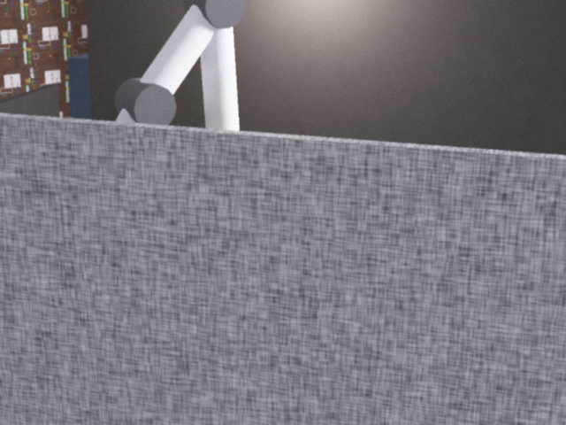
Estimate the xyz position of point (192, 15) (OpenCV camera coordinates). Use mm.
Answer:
(-152, -329, 1584)

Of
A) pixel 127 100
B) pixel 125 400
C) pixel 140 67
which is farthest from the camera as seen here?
pixel 140 67

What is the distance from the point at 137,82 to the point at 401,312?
64.3 centimetres

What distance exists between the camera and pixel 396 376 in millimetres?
1212

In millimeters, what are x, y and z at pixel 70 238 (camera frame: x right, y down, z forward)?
(-289, 35, 1284)

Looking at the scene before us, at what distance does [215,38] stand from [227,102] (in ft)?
0.370

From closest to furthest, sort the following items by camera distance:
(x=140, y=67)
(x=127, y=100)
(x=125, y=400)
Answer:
(x=125, y=400) → (x=127, y=100) → (x=140, y=67)

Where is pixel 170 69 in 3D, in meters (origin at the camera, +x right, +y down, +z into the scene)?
(-0.186, -0.236, 1.564)

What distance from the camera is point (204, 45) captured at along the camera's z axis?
159.8 centimetres

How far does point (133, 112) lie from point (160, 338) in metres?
0.421

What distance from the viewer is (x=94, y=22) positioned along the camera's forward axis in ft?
7.580

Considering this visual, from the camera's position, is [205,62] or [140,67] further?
[140,67]

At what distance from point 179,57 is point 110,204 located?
15.95 inches

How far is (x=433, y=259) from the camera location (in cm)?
115.4

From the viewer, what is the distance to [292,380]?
4.114 ft

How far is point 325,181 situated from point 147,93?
1.590 feet

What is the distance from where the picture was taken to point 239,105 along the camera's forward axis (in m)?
2.271

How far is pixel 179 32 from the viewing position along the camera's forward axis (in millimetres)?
1579

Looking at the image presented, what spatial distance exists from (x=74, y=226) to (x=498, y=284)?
562 millimetres

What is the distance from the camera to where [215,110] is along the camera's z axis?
1649 millimetres

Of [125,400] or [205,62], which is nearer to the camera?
[125,400]

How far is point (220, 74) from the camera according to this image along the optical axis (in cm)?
162.8
